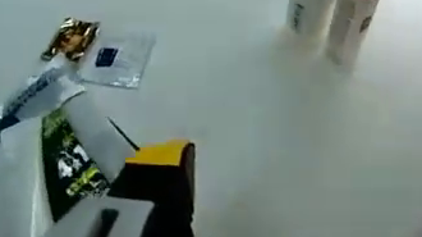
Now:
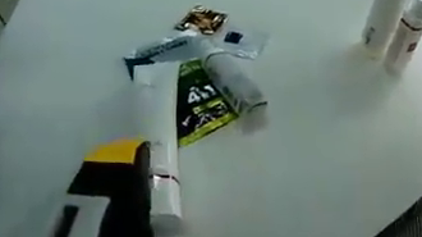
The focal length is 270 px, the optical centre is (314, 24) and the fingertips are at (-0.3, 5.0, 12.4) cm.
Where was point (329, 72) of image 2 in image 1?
[248, 80]
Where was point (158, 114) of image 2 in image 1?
[22, 209]
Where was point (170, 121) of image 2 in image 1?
[40, 215]
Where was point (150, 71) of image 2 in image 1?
[13, 136]
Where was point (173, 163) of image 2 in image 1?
out of view
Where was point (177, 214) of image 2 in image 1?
out of view
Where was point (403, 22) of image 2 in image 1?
out of view
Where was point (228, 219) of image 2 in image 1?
out of view
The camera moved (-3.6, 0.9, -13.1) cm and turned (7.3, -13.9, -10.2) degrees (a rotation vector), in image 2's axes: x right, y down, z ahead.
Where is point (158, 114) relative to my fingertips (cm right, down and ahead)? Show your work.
Match in image 1: (22, 209)
Lens distortion: too large to triangulate
Depth by eye ~ 22.1 cm
Right of the camera ~ -15.1 cm
Down from the camera ~ 8.8 cm
From the fingertips = (right, down, depth) - fingertips = (-15.1, 8.8, 22.1) - (-0.3, 5.0, 12.4) = (-14.8, 3.8, 9.7) cm
Between the fingers? no
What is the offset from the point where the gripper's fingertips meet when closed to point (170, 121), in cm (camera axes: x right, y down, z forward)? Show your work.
Match in image 1: (40, 215)
Lens distortion: too large to triangulate
Depth by eye ~ 22.1 cm
Right of the camera ~ -13.8 cm
Down from the camera ~ 9.3 cm
From the fingertips = (right, down, depth) - fingertips = (-13.8, 9.3, 22.1) - (-0.3, 5.0, 12.4) = (-13.5, 4.3, 9.7) cm
Between the fingers? no
